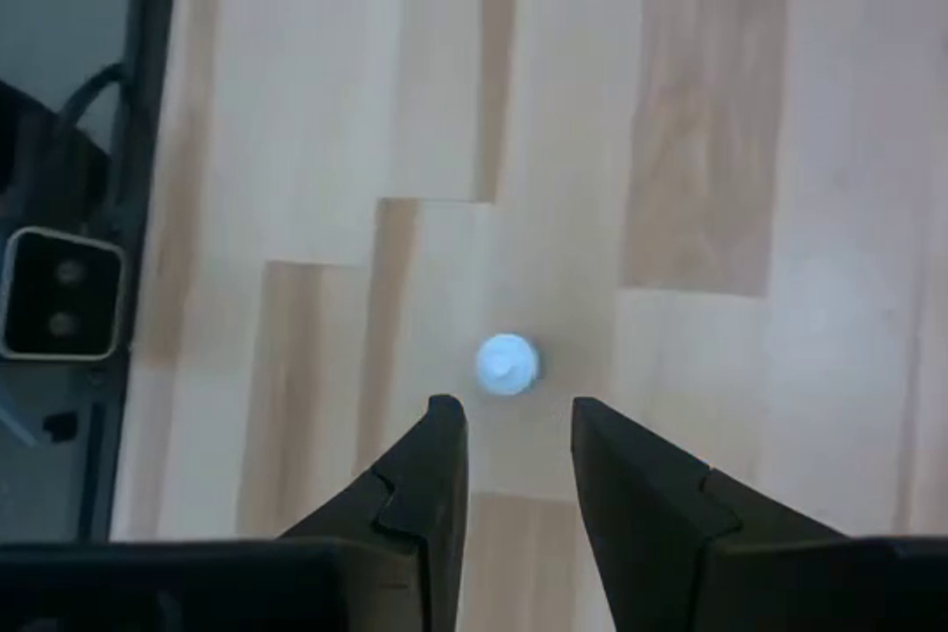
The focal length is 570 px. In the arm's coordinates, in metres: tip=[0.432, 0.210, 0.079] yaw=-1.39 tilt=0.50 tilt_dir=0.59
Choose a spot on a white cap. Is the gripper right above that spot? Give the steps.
White cap: at (508, 362)
Where the gripper would land: (550, 398)
Gap right in the picture: about -0.008 m
Gap up in the picture: about 0.012 m
Picture right, in the arm's axes = (cos(yaw), sin(yaw)) = (cos(-1.39), sin(-1.39)) = (0.180, -0.984)
Picture up, in the arm's axes = (-sin(yaw), cos(yaw)) = (0.984, 0.180)
Move = gap right * picture right + gap up * picture up = -0.008 * (0.180, -0.984) + 0.012 * (0.984, 0.180) = (0.010, 0.010) m
Goal = tip + move = (0.432, 0.210) + (0.010, 0.010) = (0.442, 0.220) m
Length of the move = sqrt(0.010^2 + 0.010^2) = 0.014 m
Lined up (within 0.02 m)? 0.014 < 0.02, so yes
